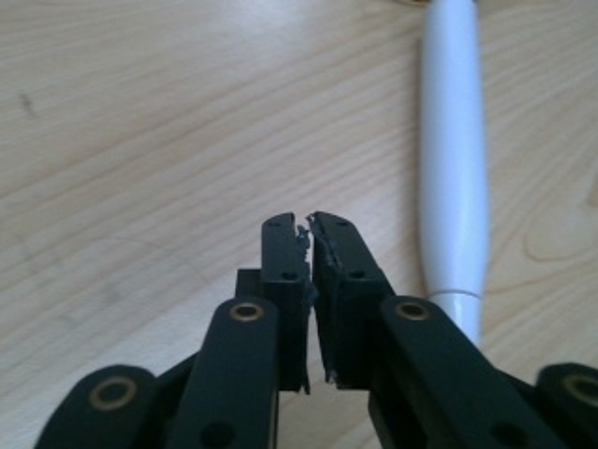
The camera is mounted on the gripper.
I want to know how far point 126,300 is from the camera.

13.9 centimetres

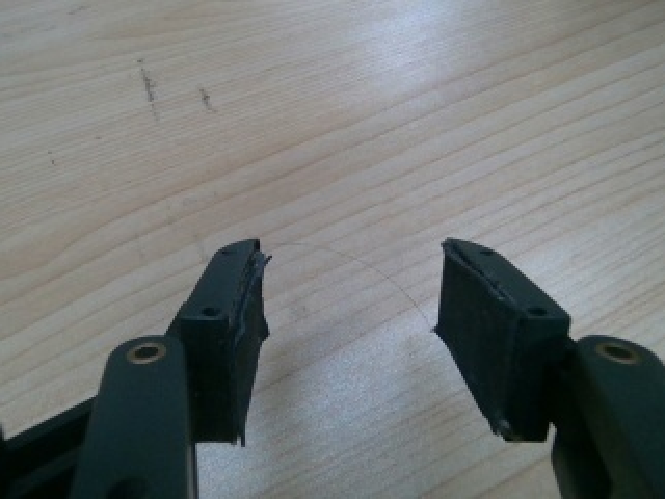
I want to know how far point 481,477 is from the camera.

11.2 centimetres

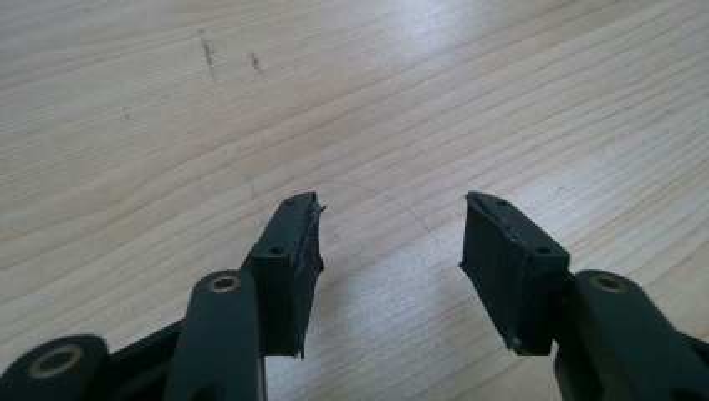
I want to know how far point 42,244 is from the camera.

13.8 centimetres

